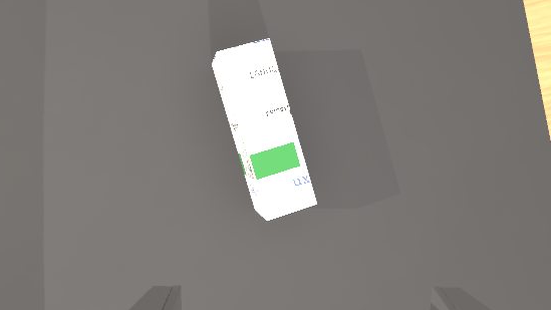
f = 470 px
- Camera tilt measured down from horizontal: 78°
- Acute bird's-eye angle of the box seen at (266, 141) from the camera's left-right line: 73°
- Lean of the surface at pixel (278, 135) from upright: 90°
